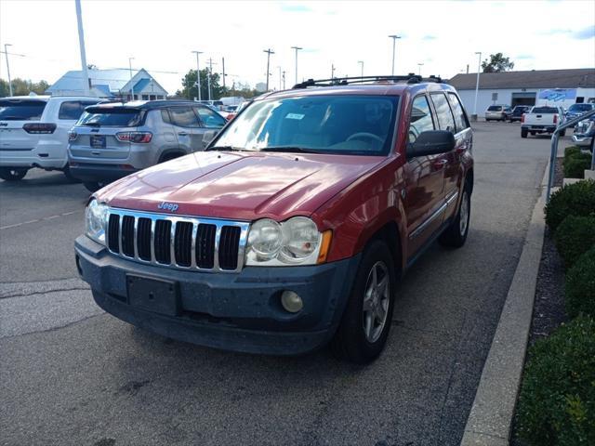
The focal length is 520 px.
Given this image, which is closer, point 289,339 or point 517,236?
point 289,339

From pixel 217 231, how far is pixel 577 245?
3401 millimetres

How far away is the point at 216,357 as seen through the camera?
363 cm

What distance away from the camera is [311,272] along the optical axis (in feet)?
9.15

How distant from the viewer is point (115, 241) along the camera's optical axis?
10.8ft

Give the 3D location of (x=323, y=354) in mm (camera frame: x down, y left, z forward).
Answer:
(909, -183, 3598)

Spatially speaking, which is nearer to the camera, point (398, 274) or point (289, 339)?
point (289, 339)

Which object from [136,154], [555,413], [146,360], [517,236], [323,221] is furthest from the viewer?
[136,154]

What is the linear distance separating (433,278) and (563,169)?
826 centimetres

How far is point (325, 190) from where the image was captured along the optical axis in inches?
122

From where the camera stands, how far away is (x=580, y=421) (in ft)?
6.94

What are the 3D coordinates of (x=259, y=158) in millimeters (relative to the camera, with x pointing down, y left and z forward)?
(-501, 292, 4039)

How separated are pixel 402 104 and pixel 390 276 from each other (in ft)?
4.93

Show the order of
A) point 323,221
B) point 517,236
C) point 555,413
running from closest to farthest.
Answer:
point 555,413 → point 323,221 → point 517,236

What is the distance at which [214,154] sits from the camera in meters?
4.38

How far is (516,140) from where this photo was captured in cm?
2603

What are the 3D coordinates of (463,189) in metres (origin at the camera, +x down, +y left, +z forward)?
(-0.40, -1.95, 6.12)

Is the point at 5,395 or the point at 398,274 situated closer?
the point at 5,395

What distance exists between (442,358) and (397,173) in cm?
133

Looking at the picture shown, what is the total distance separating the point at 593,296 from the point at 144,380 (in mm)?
2952

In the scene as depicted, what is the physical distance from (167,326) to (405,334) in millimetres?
1812

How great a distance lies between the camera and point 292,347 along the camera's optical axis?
2.92 meters

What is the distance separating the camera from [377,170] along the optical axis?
3.48 metres
